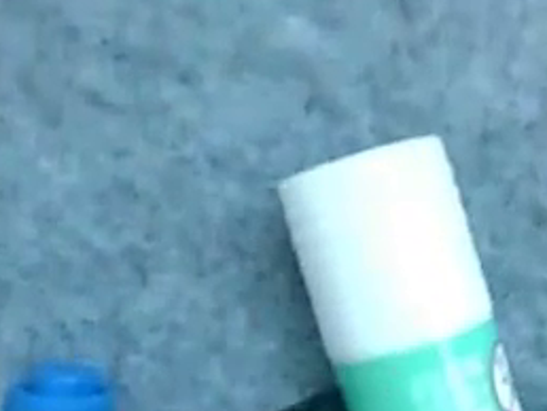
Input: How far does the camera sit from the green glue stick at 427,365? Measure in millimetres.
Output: The depth of the green glue stick at 427,365 is 112 mm.
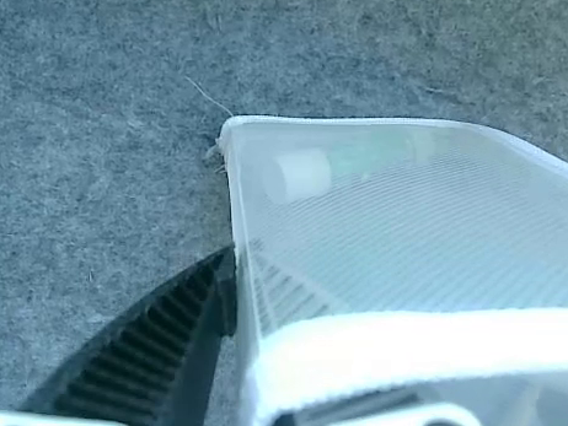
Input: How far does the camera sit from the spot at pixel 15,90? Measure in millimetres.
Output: The depth of the spot at pixel 15,90 is 255 mm.
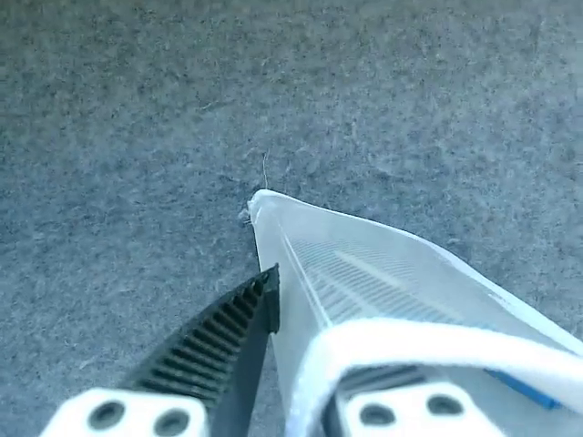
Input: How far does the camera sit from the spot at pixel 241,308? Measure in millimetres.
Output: The depth of the spot at pixel 241,308 is 115 mm.
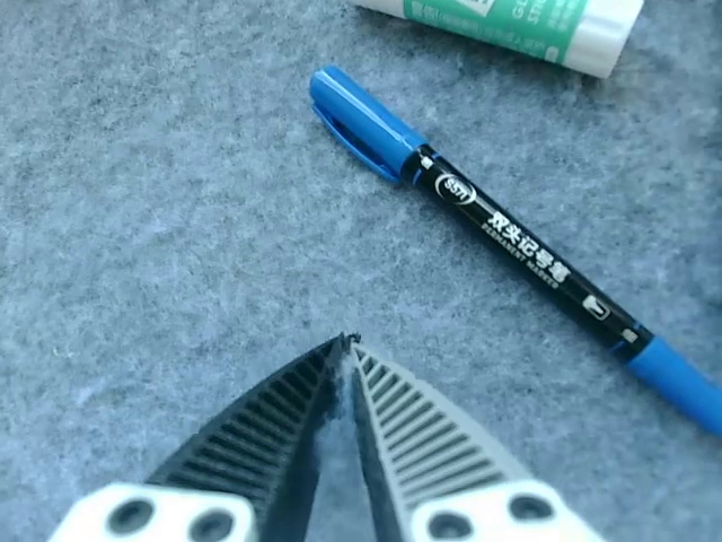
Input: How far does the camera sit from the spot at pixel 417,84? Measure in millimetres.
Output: The depth of the spot at pixel 417,84 is 162 mm.
